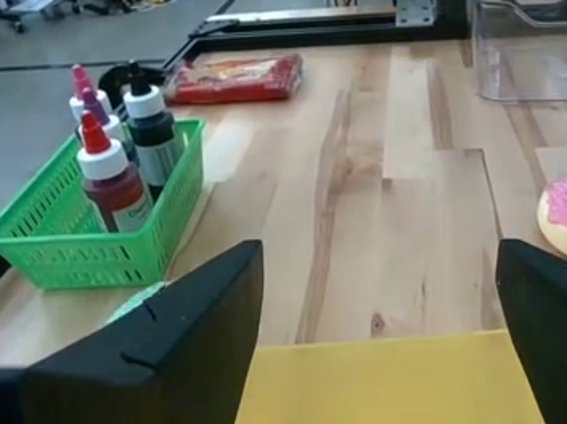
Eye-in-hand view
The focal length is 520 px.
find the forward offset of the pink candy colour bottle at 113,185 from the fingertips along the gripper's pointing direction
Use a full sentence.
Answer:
Measured along the approach axis, the fingertips are short of the pink candy colour bottle at 113,185 by 20.1 cm.
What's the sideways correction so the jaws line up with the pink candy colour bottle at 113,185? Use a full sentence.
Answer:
To line the gripper up with the pink candy colour bottle at 113,185, it needs to move 14.9 cm left.
